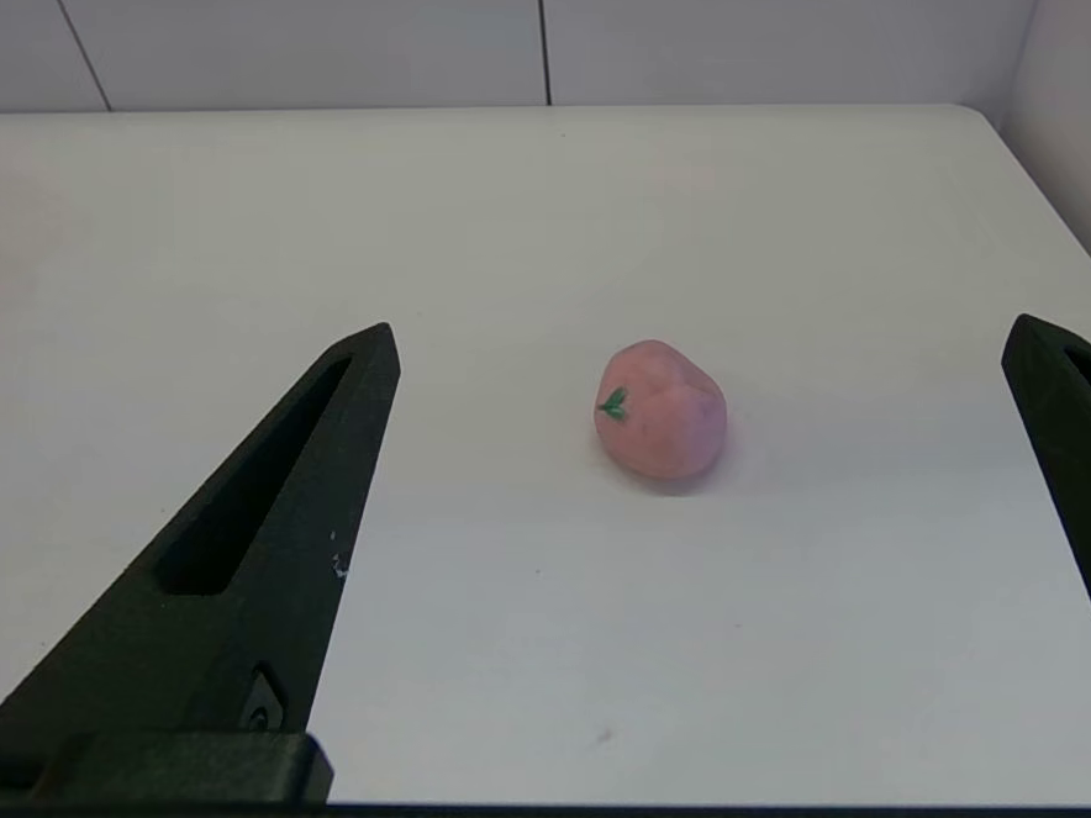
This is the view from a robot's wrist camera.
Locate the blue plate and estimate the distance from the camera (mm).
I can't spot any blue plate.
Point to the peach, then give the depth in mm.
x=660, y=411, 309 millimeters
